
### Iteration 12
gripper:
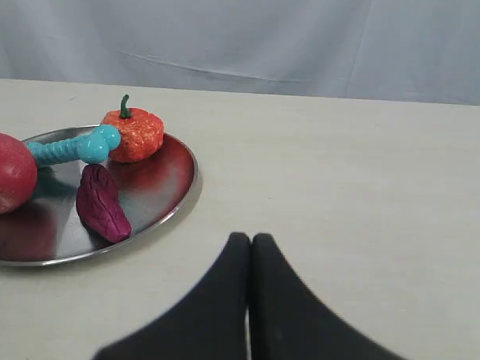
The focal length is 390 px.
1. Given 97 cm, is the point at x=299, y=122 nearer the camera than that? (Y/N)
Y
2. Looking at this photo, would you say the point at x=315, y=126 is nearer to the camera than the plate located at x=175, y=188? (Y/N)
N
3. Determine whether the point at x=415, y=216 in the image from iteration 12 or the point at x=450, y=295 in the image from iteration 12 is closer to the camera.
point at x=450, y=295 in the image from iteration 12
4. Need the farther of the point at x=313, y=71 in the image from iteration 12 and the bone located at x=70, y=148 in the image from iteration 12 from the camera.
point at x=313, y=71 in the image from iteration 12

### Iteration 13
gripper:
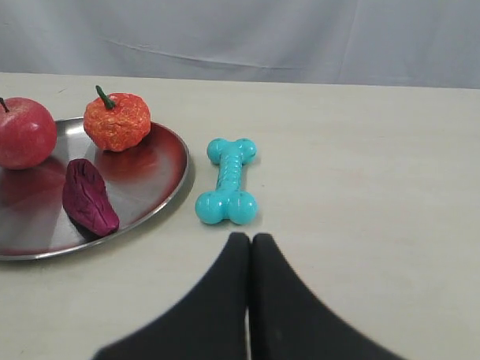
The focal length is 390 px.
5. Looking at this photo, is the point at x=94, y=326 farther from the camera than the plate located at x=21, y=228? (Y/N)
N
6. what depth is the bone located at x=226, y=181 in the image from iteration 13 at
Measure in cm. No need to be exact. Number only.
40
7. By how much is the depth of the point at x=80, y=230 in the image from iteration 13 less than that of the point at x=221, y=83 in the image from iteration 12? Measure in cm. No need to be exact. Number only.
74
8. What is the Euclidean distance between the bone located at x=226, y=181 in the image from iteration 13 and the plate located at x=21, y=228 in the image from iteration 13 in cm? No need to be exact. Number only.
20
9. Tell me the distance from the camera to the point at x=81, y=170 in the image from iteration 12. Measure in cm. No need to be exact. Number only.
48
